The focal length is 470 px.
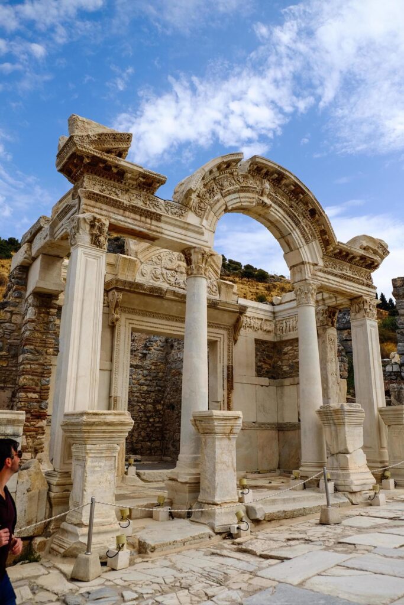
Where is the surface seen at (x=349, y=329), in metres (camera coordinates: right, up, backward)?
(6.92, -1.26, -22.28)

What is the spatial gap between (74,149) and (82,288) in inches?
88.6

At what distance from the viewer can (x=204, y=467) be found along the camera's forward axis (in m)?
7.19

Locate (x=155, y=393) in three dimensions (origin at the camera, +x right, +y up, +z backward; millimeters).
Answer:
(-1622, -3193, -16688)

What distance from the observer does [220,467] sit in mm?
7012

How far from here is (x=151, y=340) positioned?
55.6ft

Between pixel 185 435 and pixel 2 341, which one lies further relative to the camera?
pixel 2 341

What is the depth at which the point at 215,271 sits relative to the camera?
1246 centimetres

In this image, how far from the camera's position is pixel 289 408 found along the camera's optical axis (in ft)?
43.9

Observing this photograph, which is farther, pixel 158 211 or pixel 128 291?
pixel 128 291

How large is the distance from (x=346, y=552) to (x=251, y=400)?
7.54m

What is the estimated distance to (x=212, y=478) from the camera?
699cm

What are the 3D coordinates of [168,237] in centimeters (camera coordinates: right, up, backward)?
(-62, 122, -885)

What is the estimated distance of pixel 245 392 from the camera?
12.9 metres

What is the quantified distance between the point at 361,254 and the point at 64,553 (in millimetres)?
9872

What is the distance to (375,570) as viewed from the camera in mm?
4633

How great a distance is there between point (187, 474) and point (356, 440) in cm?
398

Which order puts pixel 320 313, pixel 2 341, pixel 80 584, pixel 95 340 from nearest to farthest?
pixel 80 584 < pixel 95 340 < pixel 2 341 < pixel 320 313

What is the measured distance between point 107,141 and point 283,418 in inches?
355

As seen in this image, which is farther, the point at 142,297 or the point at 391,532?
the point at 142,297

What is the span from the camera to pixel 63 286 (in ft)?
32.8

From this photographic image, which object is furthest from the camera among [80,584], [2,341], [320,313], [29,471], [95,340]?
[320,313]

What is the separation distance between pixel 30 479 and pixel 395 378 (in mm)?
14559
